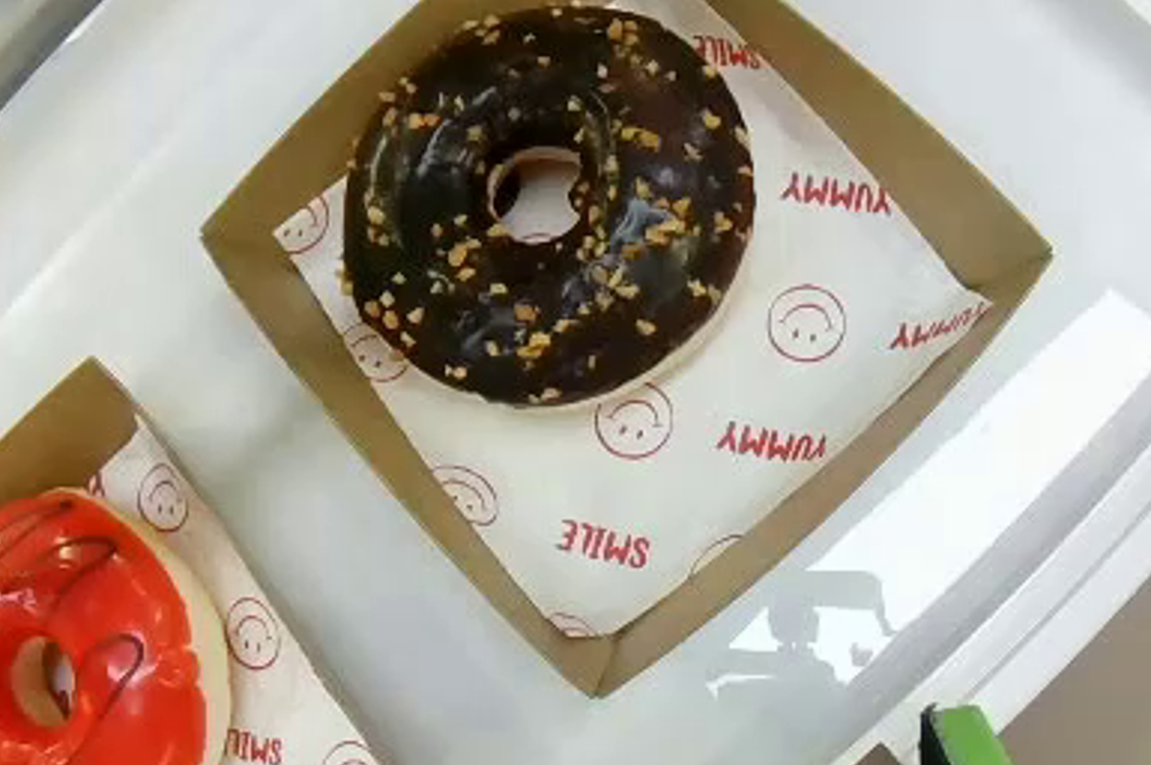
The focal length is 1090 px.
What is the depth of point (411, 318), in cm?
23.6
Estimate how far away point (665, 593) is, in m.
0.24
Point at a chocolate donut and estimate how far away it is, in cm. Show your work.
Position in the image: (518, 321)
Edges: (347, 190), (753, 219)
Size in pixels = sqrt((753 - 347)^2 + (219 - 190)^2) = 407 px
Actual size: about 9.2 cm
Distance = focal length * actual size / size in pixels = 1090 * 9.2 / 407 = 24.6 cm
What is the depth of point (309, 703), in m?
0.24
